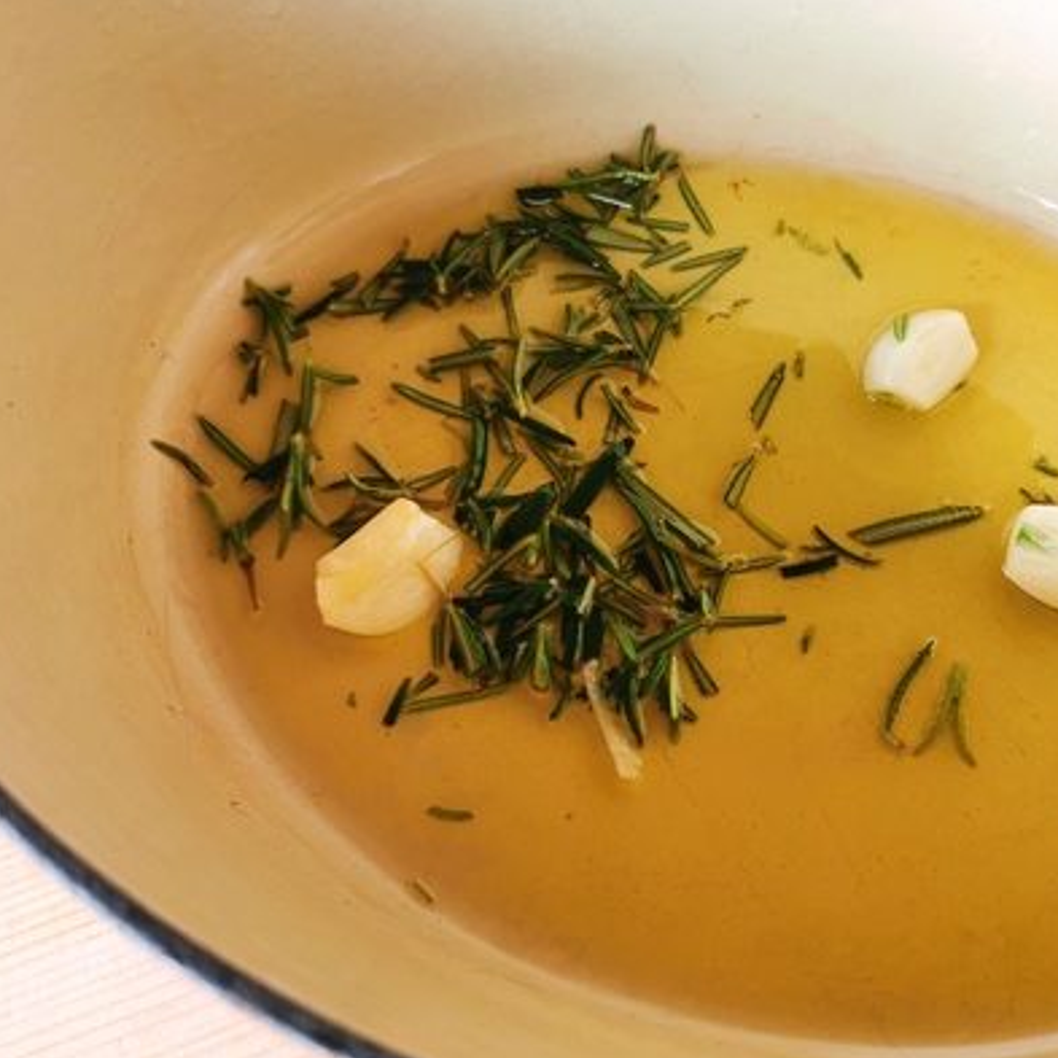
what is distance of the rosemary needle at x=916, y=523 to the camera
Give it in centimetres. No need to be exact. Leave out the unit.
36
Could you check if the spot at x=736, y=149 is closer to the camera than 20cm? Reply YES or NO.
NO
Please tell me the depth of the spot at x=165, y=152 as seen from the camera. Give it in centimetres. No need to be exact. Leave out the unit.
37
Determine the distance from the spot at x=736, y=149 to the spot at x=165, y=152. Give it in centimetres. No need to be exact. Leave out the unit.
10
